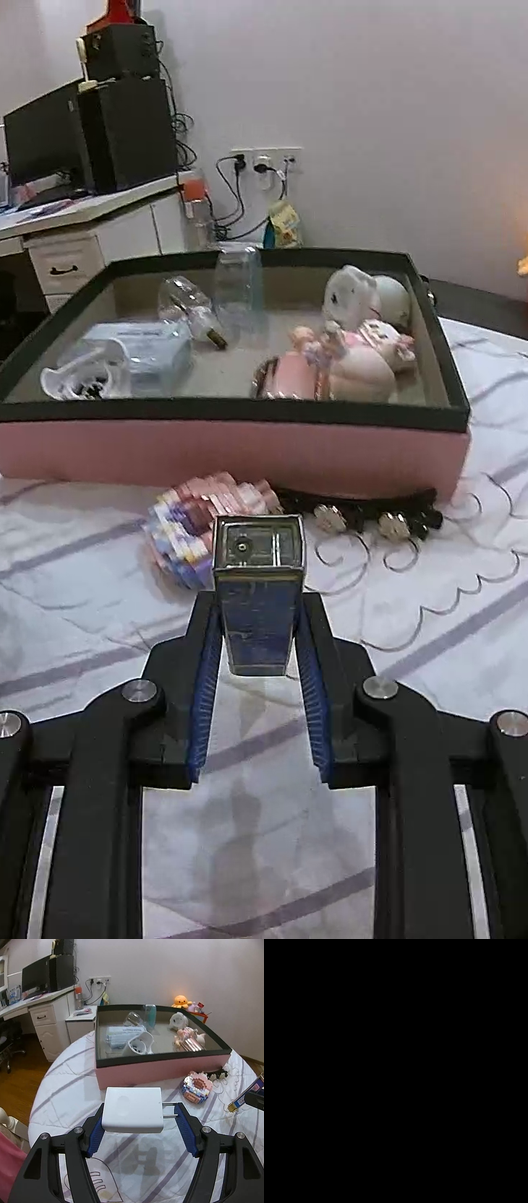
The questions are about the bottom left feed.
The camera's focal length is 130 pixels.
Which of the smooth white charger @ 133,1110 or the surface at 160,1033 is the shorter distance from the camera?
The smooth white charger @ 133,1110.
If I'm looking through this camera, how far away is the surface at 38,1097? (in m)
About 0.168 meters.
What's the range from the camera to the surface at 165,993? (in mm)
About 1122 millimeters.
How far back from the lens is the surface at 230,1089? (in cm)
About 20.5 centimeters.
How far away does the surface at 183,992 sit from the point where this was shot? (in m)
About 1.088 meters.
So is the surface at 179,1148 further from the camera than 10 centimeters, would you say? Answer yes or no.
Yes.
